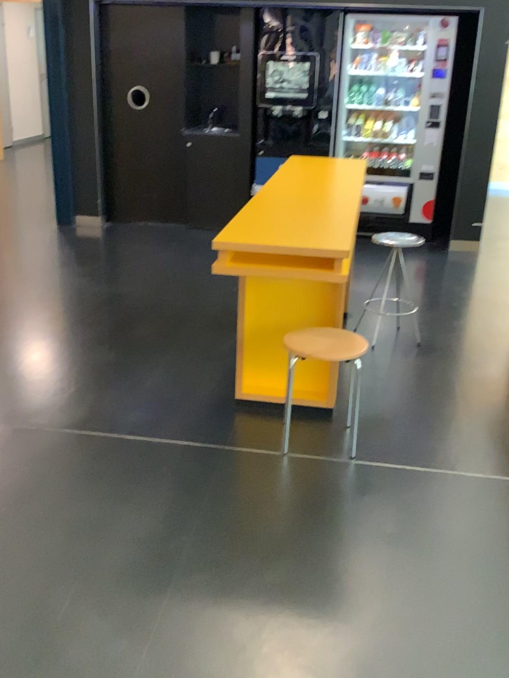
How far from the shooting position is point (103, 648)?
82.4 inches

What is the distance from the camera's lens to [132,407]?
11.6 ft

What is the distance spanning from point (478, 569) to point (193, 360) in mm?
2000

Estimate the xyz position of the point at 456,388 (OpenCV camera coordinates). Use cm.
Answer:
(101, 25, 383)

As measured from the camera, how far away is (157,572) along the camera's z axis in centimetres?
241

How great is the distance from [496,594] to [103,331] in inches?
107

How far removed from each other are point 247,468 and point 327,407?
2.17ft

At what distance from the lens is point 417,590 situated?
7.79ft

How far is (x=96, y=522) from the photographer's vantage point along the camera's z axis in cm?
265

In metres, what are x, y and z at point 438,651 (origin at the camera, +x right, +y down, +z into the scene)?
(0.51, 0.87, 2.13)

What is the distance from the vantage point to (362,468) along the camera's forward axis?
308 centimetres

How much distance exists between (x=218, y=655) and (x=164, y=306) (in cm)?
298

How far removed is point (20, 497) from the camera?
278cm

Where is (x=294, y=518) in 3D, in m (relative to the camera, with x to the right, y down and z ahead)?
(0.14, 0.64, 2.73)

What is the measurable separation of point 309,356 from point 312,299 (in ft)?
0.89

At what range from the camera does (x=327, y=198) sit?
11.6 feet

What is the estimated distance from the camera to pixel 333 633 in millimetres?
2182
